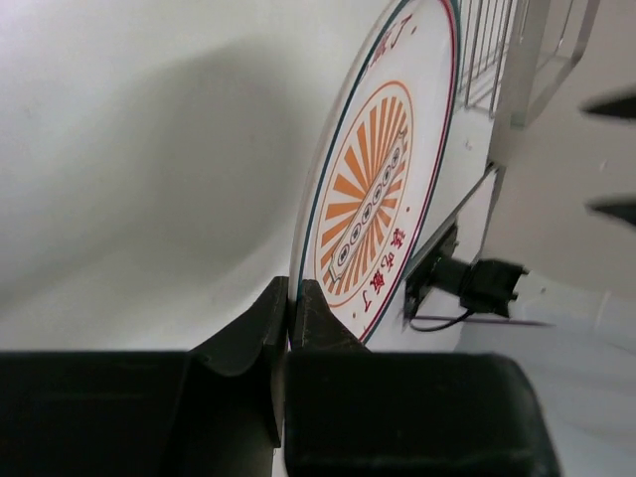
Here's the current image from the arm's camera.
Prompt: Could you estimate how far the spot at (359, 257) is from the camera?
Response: The spot at (359, 257) is at a depth of 200 millimeters.

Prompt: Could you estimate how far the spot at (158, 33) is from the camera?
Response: The spot at (158, 33) is at a depth of 197 millimeters.

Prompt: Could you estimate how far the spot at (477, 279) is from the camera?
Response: The spot at (477, 279) is at a depth of 608 millimeters.

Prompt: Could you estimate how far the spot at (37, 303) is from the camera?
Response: The spot at (37, 303) is at a depth of 194 millimeters.

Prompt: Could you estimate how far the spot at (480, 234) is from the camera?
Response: The spot at (480, 234) is at a depth of 916 millimeters.

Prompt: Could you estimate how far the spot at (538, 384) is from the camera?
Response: The spot at (538, 384) is at a depth of 1173 millimeters.

